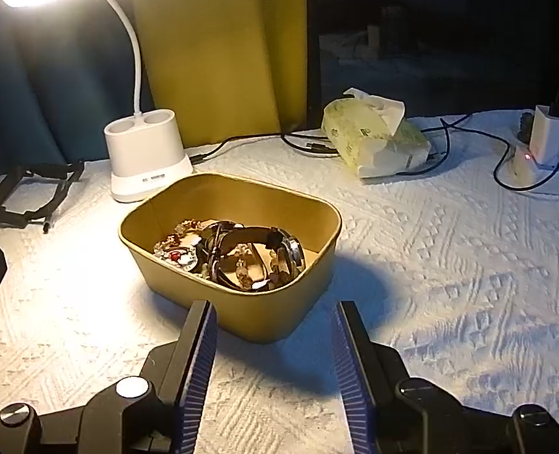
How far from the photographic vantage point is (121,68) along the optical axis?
0.48 metres

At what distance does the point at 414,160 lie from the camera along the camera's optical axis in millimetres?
415

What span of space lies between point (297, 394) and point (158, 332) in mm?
115

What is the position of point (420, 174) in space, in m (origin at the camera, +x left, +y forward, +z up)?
(-0.161, 0.432, 0.059)

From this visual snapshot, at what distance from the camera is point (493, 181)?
1.333ft

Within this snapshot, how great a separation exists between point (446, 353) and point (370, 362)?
0.18 meters

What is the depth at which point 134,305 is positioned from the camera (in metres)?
0.30

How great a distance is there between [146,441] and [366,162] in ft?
1.24

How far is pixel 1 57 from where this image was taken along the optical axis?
1.343ft

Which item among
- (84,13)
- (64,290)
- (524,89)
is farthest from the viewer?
(524,89)

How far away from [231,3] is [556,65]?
23.11 inches

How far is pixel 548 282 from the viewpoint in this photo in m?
0.27

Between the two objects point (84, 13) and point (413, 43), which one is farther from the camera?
point (413, 43)

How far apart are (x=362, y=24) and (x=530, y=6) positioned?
1.095 feet

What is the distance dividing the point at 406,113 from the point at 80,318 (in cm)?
51.8

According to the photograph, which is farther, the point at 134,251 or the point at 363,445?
the point at 134,251

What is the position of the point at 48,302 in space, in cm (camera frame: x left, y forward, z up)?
(20.5, 30.8, -6.9)

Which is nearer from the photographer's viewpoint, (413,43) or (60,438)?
(60,438)

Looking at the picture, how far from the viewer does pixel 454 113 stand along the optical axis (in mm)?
584

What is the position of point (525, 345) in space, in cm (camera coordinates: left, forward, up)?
(-17.1, 23.2, -8.4)

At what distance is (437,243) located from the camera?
1.098ft

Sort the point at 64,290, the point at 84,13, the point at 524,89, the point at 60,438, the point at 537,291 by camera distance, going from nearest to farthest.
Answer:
the point at 60,438
the point at 537,291
the point at 64,290
the point at 84,13
the point at 524,89

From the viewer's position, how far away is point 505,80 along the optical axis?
56.3cm
